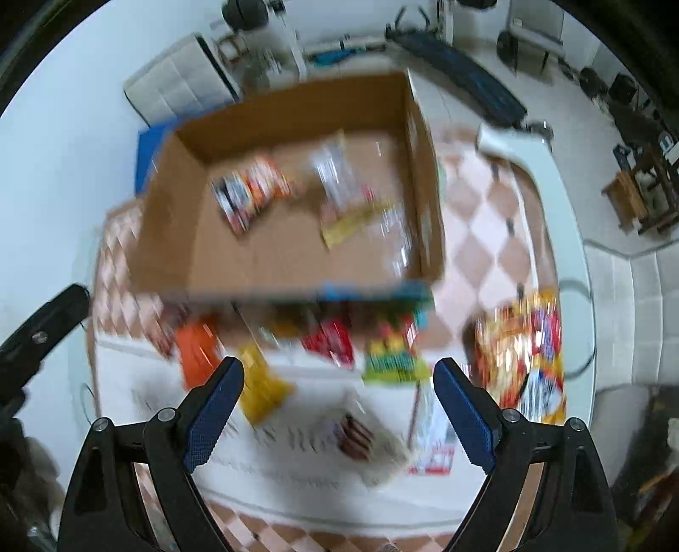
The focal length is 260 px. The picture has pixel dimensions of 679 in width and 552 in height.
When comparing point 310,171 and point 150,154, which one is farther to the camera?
point 150,154

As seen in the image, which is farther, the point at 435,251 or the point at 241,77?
the point at 241,77

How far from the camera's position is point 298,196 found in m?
0.317

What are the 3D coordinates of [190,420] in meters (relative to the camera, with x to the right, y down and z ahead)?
(-0.049, 0.044, 0.068)

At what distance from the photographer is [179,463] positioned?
4.9cm

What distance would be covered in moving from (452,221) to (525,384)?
0.686 feet

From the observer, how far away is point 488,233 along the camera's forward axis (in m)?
0.273

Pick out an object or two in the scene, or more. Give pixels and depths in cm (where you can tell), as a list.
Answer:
- orange bag (195,353): 29.7 cm
- clear yellow-edged packet (348,200)
- cardboard box (170,238): 29.9 cm
- panda snack bag (251,195): 29.0 cm
- yellow bag (261,389): 28.8 cm
- large multicoloured bag (526,353): 23.0 cm

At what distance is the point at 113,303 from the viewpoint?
380 mm

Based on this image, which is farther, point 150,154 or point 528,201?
point 150,154

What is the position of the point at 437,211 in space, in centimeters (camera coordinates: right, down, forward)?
(7.6, -5.9, 19.0)

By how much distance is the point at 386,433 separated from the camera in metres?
0.256

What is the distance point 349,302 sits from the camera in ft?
0.944

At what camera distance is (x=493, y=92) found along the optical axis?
909 millimetres

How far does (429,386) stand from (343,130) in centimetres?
33.9

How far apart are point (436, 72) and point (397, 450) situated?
72.15 inches

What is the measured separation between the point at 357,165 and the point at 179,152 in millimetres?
259

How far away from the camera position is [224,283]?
31.7 cm
